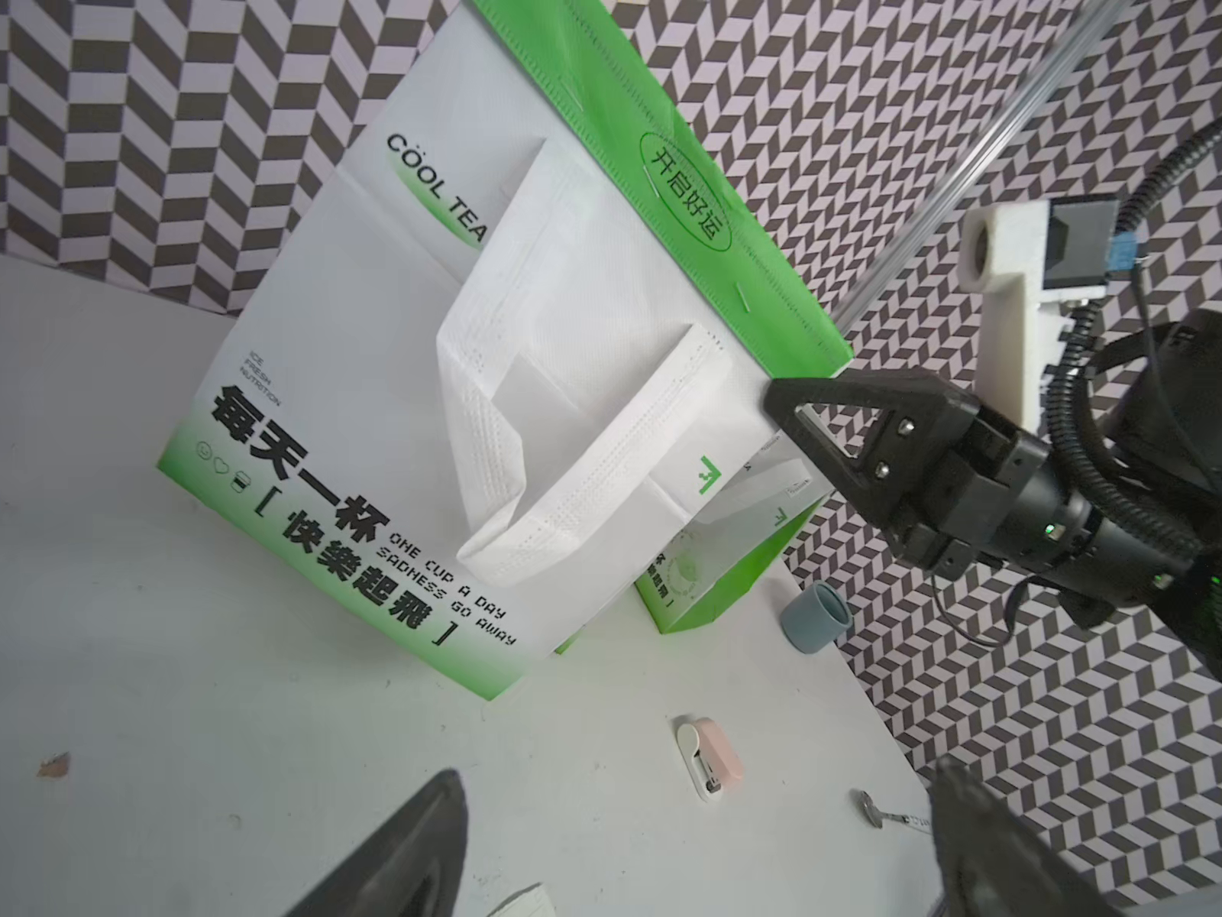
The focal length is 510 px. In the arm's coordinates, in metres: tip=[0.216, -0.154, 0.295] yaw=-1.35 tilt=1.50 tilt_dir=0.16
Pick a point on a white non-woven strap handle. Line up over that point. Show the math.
White non-woven strap handle: at (594, 464)
Where the gripper would land: below the image
Gap right in the image ≈ -0.019 m
Gap up in the image ≈ 0.135 m
Image right, in the arm's axes = (cos(yaw), sin(yaw)) = (cos(-1.35), sin(-1.35)) = (0.219, -0.976)
Image up, in the arm's axes = (-sin(yaw), cos(yaw)) = (0.976, 0.219)
Move = gap right × image right + gap up × image up = -0.019 × (0.219, -0.976) + 0.135 × (0.976, 0.219) = (0.128, 0.048) m
Target = tip + move = (0.216, -0.154) + (0.128, 0.048) = (0.344, -0.106) m
Length of the move = √(0.128² + 0.048²) = 0.137 m
Lined up to begin with (within 0.02 m)? 0.137 ≥ 0.02, so no
